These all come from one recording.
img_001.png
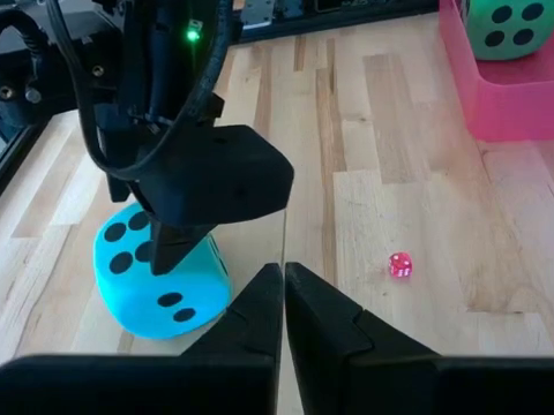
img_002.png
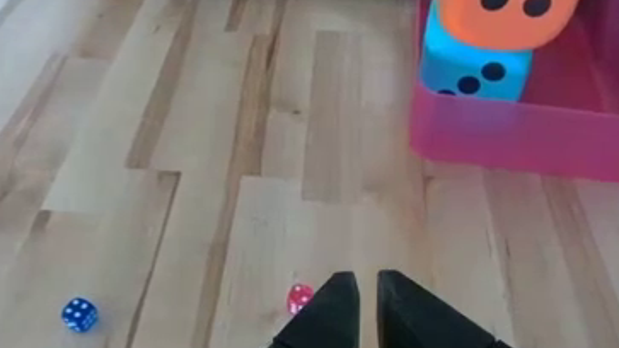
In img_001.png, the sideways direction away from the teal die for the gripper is right.
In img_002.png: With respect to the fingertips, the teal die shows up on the right side of the frame.
